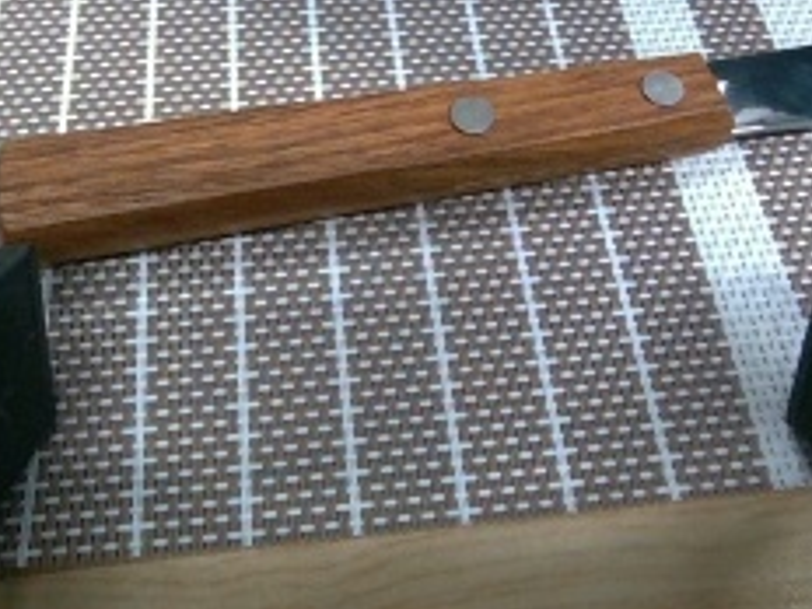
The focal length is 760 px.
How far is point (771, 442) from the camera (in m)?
0.093
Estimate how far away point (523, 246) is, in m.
0.104
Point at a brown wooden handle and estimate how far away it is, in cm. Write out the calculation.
Position in the image: (110, 190)
Edges: (354, 98), (369, 209)
Span in pixels = √((369 − 354)² + (209 − 98)²) = 112 px
Actual span ≈ 1.5 cm
Distance = focal length × actual span ÷ span in pixels = 760 × 1.5 ÷ 112 = 10.2 cm
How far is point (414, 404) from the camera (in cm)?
9.5
